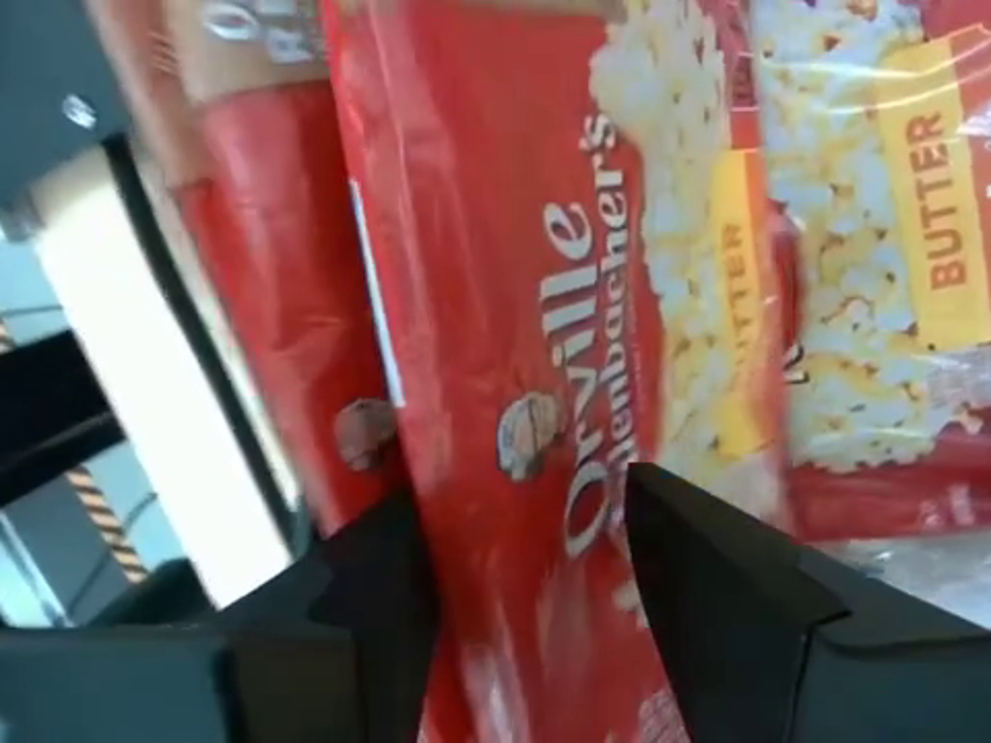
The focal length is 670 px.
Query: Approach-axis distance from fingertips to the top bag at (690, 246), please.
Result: 39 millimeters
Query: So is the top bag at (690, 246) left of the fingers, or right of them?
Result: Right
